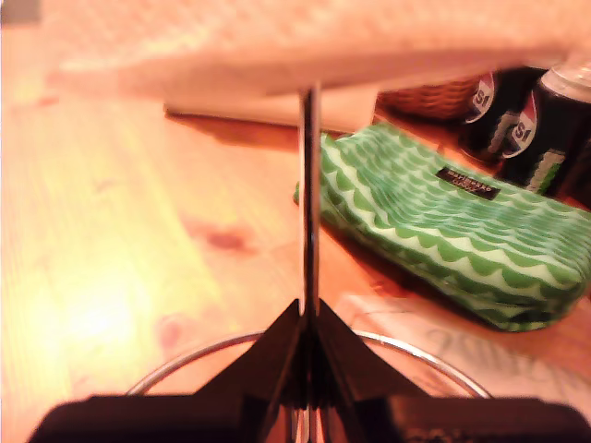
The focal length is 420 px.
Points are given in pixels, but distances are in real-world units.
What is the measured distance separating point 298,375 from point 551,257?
0.668 ft

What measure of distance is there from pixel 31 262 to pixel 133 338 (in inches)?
3.87

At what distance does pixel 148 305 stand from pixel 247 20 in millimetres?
223

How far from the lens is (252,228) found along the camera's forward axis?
12.75 inches

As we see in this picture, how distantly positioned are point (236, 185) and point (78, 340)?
17.7 centimetres

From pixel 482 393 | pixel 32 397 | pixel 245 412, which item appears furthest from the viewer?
pixel 482 393

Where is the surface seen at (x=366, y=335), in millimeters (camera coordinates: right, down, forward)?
(40, 69, 257)

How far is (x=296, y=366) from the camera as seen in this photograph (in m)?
0.103

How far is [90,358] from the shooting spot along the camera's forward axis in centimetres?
22.9

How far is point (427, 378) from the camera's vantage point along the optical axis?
23.9 centimetres

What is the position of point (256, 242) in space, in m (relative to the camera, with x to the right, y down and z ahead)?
(-0.034, 0.014, 0.312)

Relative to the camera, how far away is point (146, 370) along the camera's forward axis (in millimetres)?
227

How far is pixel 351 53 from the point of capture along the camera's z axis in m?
0.072

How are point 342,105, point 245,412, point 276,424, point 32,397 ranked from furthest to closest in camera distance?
point 342,105 → point 32,397 → point 276,424 → point 245,412

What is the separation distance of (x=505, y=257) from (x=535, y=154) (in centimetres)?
14.7

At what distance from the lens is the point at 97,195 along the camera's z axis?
1.107 feet

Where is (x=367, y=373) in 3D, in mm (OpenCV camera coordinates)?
(14, 31, 86)

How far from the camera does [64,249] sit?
0.289 m

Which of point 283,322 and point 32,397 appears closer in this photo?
point 283,322

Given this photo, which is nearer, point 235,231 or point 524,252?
point 524,252

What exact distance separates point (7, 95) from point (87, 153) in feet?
0.528

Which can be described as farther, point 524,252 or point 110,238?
point 110,238

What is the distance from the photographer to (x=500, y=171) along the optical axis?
0.386m
